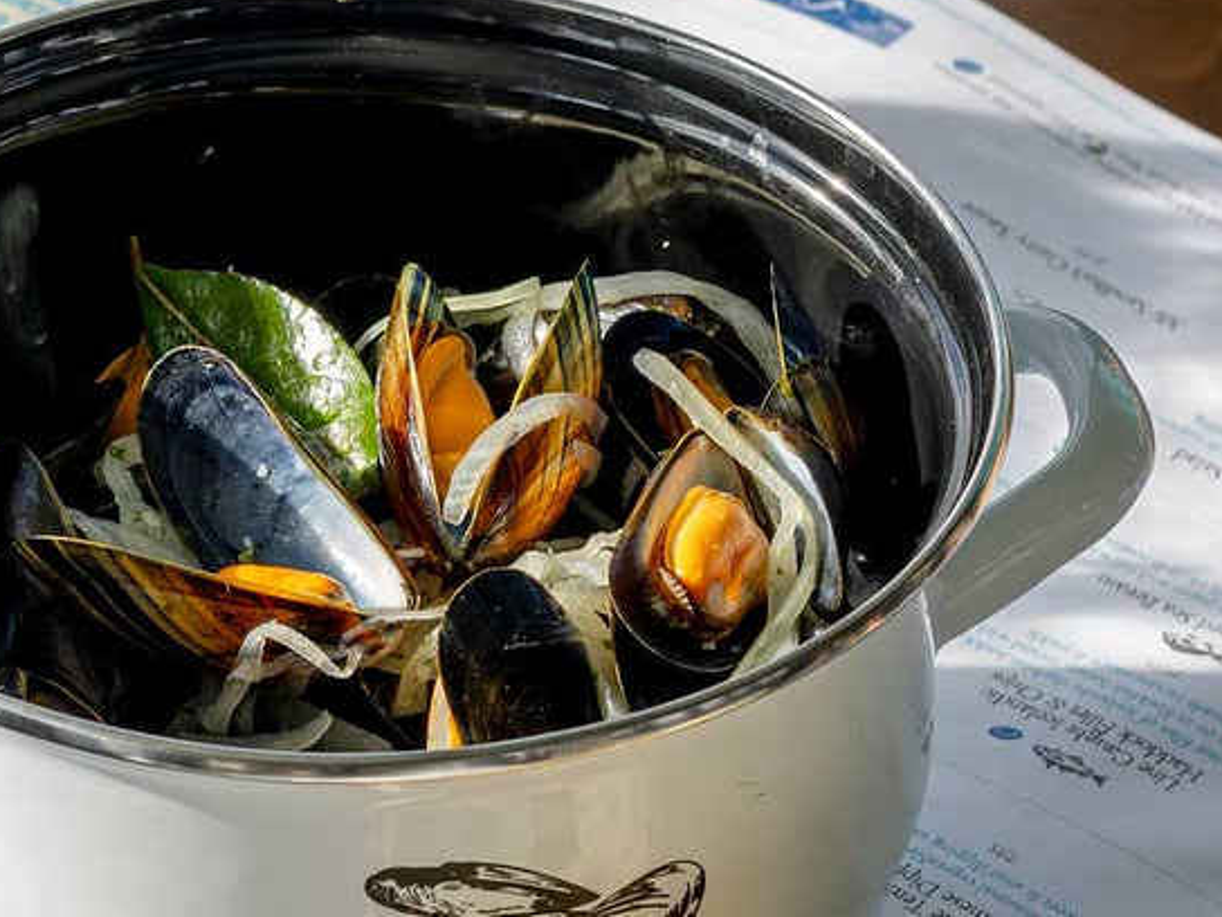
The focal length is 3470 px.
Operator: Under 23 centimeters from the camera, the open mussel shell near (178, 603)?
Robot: No.
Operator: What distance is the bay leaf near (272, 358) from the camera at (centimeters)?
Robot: 57.8
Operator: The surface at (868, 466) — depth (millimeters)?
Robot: 551
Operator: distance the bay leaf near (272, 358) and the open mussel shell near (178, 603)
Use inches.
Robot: 3.2
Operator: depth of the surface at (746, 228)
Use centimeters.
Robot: 57.5
